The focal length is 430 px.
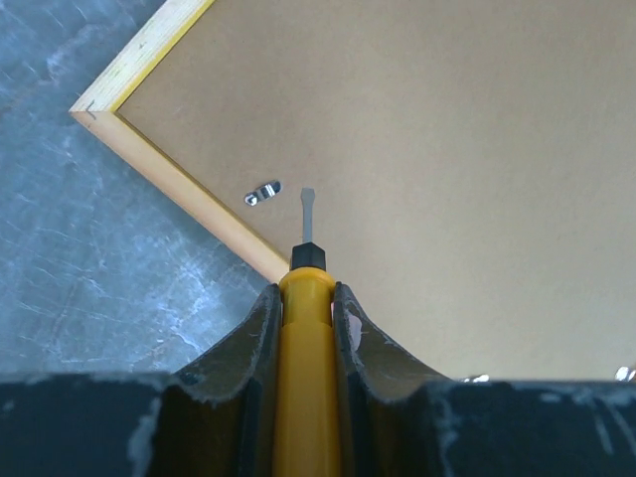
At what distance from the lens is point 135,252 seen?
10.30 inches

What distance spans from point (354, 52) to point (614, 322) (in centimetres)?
28.2

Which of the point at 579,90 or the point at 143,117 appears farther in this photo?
the point at 579,90

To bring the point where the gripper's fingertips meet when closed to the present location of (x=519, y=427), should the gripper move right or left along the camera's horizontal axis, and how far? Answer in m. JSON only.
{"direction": "right", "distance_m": 0.018}

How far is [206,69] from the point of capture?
243 mm

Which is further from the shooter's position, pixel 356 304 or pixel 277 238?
pixel 277 238

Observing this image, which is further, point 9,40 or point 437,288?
point 437,288

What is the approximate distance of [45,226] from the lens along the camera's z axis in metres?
0.249

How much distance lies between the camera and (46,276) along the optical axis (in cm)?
25.4

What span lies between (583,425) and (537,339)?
0.326 metres

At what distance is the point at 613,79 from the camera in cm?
29.5

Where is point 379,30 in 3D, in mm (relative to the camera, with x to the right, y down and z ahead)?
(37, -126, 259)

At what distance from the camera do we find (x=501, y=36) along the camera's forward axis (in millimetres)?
274

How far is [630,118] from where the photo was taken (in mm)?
303

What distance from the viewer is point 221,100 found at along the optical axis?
0.812ft

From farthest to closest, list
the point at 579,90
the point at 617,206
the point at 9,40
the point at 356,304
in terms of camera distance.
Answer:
1. the point at 617,206
2. the point at 579,90
3. the point at 9,40
4. the point at 356,304

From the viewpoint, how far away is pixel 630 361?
342 millimetres

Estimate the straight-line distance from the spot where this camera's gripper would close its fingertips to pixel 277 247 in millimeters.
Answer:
123

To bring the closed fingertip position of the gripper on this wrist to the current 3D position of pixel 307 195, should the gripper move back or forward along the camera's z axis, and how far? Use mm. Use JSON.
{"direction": "forward", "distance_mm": 117}

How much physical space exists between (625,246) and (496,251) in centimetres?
10.8

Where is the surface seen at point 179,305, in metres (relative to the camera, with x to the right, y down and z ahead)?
(-0.088, 0.043, 0.272)

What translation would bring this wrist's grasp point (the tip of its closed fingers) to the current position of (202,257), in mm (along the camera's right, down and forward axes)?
(-70, -7, 121)

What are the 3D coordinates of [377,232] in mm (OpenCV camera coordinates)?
(38, -4, 280)

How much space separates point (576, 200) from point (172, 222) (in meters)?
0.277

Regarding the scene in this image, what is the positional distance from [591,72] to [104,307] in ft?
1.164

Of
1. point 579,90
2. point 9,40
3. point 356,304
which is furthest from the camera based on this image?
point 579,90

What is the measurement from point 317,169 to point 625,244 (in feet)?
0.791
